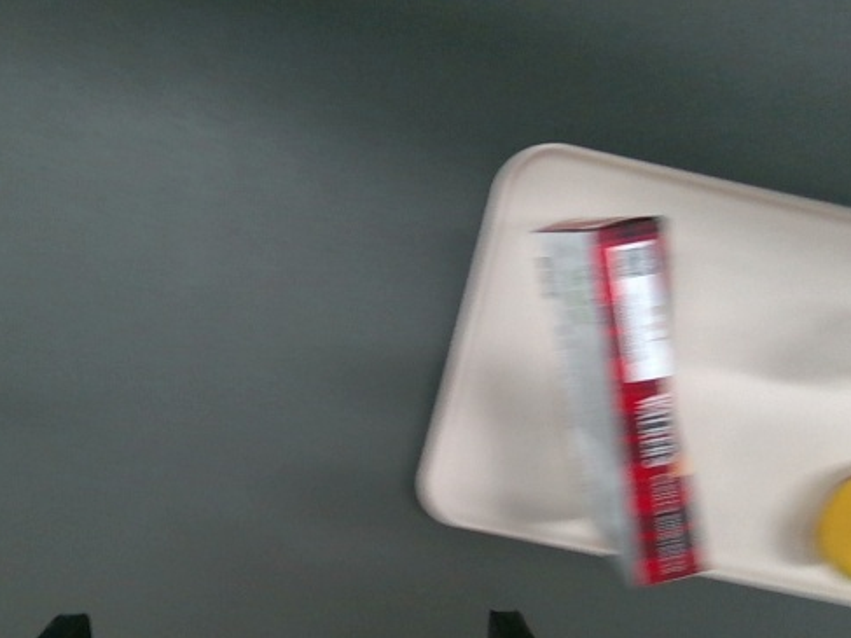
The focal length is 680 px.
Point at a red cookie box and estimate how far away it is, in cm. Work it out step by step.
Position in the image: (645, 399)
Edge pixels: (599, 221), (641, 583)
Size in pixels = √((641 - 599)² + (583 - 221)²) = 364 px
Actual size ≈ 18.9 cm
Depth = focal length · actual size / size in pixels = 680 · 18.9 / 364 = 35.3 cm
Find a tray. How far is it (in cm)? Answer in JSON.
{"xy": [497, 451], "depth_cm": 48.3}
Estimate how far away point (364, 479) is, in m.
0.490
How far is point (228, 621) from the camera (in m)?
0.520
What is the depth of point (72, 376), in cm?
47.2
